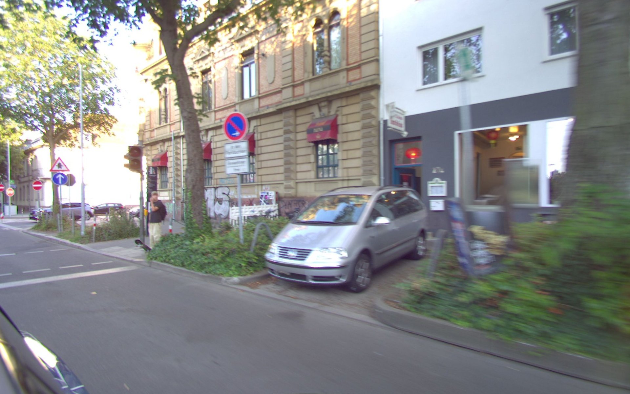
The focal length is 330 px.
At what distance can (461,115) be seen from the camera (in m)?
9.63

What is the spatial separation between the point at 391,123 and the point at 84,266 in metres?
9.73

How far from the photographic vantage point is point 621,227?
9.41ft

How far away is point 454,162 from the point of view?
32.0 ft

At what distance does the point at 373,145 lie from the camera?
36.8 feet

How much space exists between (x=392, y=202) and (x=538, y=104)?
203 inches

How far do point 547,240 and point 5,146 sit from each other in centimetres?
5098

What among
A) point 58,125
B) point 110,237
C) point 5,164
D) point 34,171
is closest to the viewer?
point 110,237

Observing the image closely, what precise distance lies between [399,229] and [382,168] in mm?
5114

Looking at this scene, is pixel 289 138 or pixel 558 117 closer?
pixel 558 117

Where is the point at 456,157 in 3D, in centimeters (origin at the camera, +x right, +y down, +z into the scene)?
(431, -111, 964)

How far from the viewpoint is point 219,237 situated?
7.95m

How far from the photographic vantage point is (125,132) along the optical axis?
47387 millimetres

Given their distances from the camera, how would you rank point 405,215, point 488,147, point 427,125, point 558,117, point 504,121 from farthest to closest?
point 488,147 > point 427,125 > point 504,121 > point 558,117 > point 405,215

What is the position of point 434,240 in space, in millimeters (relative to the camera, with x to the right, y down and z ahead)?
(3359, 1157, 8824)

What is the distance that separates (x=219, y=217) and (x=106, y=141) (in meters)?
43.7

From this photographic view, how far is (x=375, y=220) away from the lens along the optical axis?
5.70m

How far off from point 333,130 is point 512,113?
5637mm

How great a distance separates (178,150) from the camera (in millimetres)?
19467

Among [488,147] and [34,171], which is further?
[34,171]

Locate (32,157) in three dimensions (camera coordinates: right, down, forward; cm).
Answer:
(-3769, -511, 4452)

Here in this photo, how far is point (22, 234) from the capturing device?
16.7 meters

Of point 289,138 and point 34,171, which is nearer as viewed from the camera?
point 289,138
